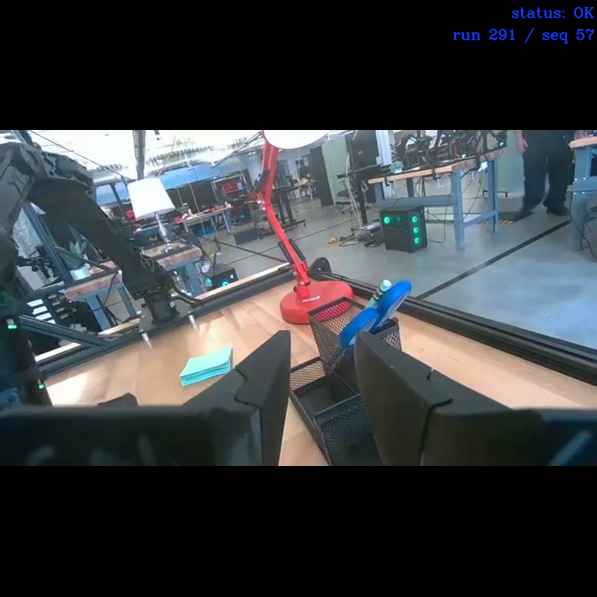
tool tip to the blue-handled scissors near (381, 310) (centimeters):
14.2
